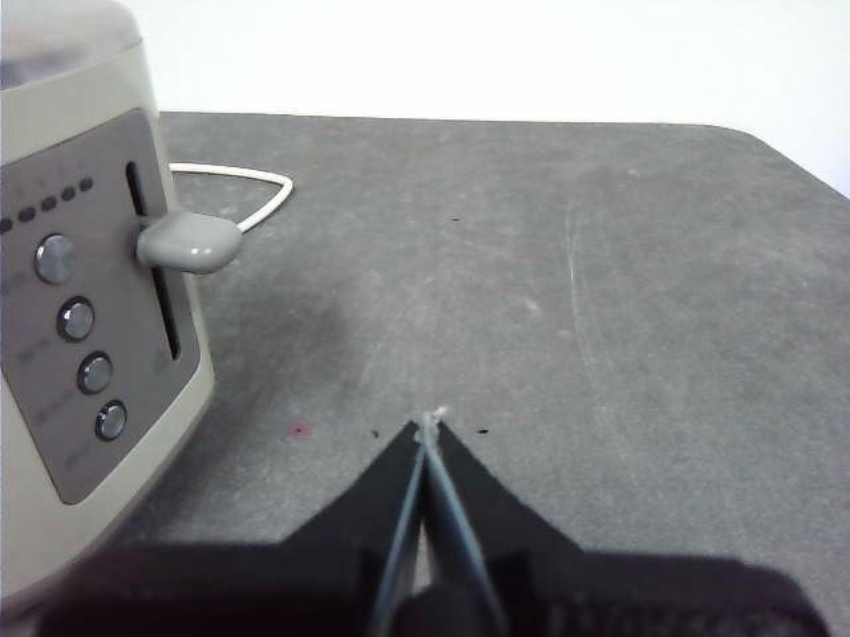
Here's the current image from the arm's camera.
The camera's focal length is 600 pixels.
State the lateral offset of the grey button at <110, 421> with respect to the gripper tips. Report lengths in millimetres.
Should be 110 millimetres left.
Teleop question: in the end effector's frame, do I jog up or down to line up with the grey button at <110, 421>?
Move down.
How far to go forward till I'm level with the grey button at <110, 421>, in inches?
That'd be 2.5 inches.
